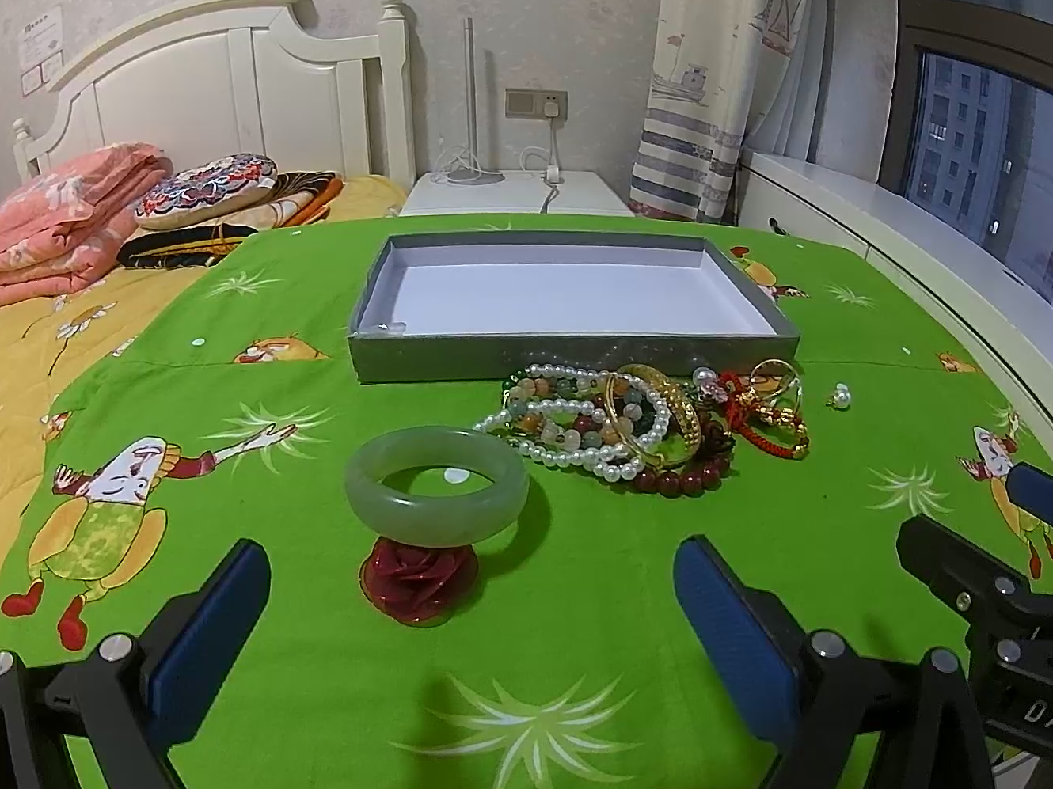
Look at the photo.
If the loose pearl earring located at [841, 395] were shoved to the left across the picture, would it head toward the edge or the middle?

the middle

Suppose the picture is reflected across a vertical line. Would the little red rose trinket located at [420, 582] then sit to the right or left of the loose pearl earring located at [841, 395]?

right

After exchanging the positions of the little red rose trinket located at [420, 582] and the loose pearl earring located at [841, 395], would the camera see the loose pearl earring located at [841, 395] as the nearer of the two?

yes

